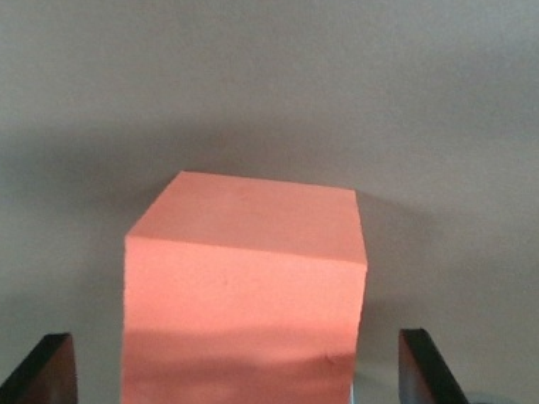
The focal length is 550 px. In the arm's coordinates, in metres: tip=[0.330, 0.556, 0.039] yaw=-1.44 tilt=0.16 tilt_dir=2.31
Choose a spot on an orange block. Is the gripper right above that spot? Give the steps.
Orange block: pixel (246, 313)
Where the gripper would land: (239, 337)
Offset right in the picture ≈ 0.008 m
Offset up in the picture ≈ 0.025 m
Picture right, in the arm's axes = (cos(yaw), sin(yaw)) = (cos(-1.44), sin(-1.44)) = (0.130, -0.991)
Picture up, in the arm's axes = (-sin(yaw), cos(yaw)) = (0.991, 0.130)
Move = offset right × picture right + offset up × picture up = 0.008 × (0.130, -0.991) + 0.025 × (0.991, 0.130) = (0.026, -0.005) m
Goal = tip + move = (0.330, 0.556) + (0.026, -0.005) = (0.356, 0.551) m
Distance to move = √(0.026² + (-0.005)²) = 0.026 m
Lined up (within 0.02 m)? 0.026 ≥ 0.02, so no
